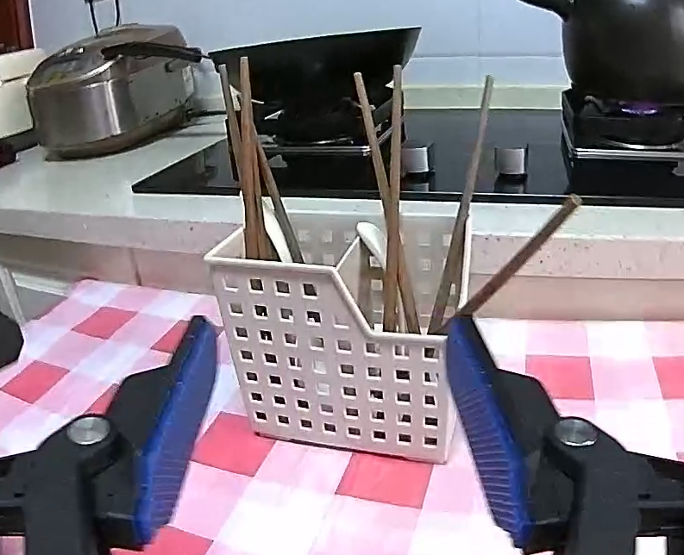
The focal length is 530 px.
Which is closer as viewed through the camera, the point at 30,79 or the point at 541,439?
the point at 541,439

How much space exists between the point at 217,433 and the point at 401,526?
0.518 ft

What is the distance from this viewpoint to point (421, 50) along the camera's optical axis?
0.934 m

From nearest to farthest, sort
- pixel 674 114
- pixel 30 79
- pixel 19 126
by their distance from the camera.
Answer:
pixel 674 114 → pixel 30 79 → pixel 19 126

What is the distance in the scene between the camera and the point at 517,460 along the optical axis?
82 mm

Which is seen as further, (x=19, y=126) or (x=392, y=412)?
(x=19, y=126)

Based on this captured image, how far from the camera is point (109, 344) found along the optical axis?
497 millimetres

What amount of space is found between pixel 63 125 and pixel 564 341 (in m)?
0.835

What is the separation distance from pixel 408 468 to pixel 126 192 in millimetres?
489

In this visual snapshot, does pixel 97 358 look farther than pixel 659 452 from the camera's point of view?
Yes

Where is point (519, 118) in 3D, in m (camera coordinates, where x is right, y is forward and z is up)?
(0.285, 0.786, 0.246)

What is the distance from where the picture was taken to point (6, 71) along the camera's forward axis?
0.930 metres

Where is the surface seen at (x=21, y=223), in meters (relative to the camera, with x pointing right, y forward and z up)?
(-0.434, 0.629, 0.060)

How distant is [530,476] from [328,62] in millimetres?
613

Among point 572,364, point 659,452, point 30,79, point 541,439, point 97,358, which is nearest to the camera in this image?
point 541,439

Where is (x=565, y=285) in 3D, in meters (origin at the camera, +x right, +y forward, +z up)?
(0.197, 0.443, -0.012)

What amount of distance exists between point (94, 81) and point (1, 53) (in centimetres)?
44.7

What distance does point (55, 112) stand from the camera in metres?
0.798

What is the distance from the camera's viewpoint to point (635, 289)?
16.70 inches

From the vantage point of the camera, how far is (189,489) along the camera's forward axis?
33.1cm

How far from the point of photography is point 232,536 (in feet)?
0.969

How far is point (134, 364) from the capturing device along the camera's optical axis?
46.6 centimetres

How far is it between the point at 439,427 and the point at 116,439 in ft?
0.876
